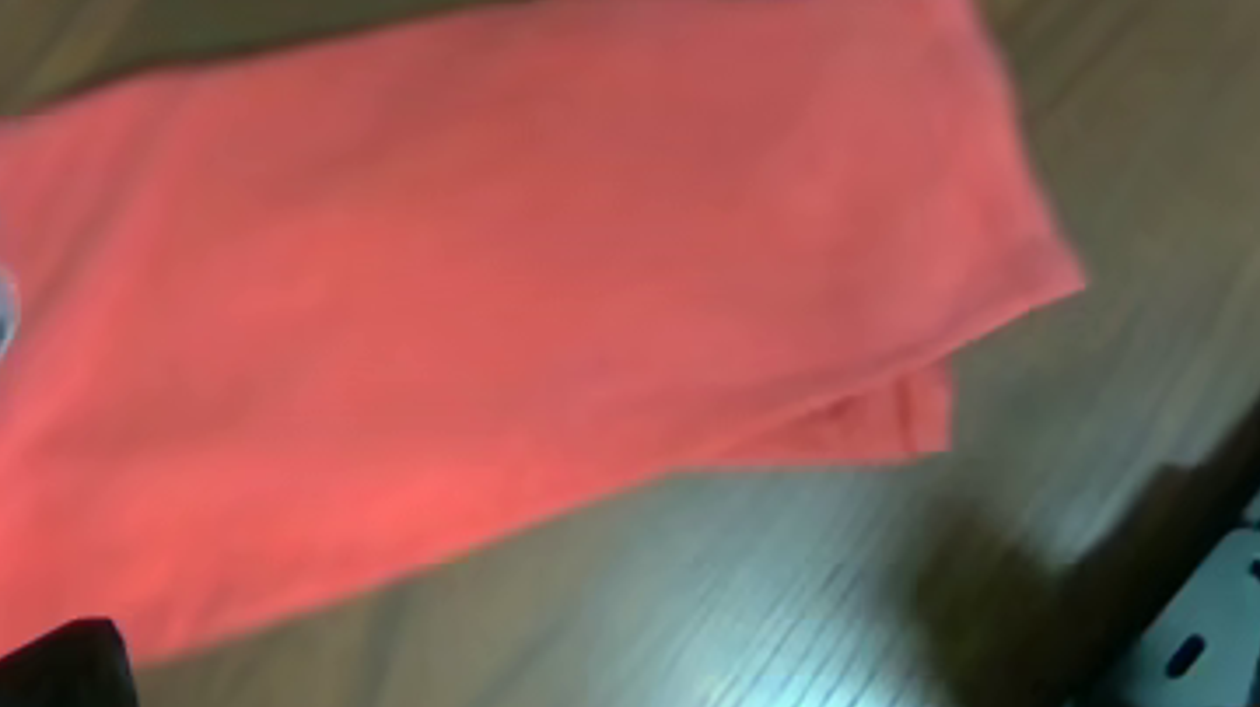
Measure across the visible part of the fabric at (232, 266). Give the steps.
Actual size ≈ 18.9 cm
Edges: (173, 71), (335, 599)
Size in the image = √((335 - 173)² + (599 - 71)²) = 552 px
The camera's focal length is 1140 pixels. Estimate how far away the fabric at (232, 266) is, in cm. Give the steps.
Distance from the camera = focal length · actual size / size in the image = 1140 · 18.9 / 552 = 39.0 cm
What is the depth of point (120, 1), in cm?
38.9
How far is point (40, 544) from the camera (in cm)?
38.9
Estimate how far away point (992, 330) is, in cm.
37.4
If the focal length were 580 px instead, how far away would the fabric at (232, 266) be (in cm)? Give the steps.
Distance from the camera = focal length · actual size / size in the image = 580 · 18.9 / 552 = 19.9 cm
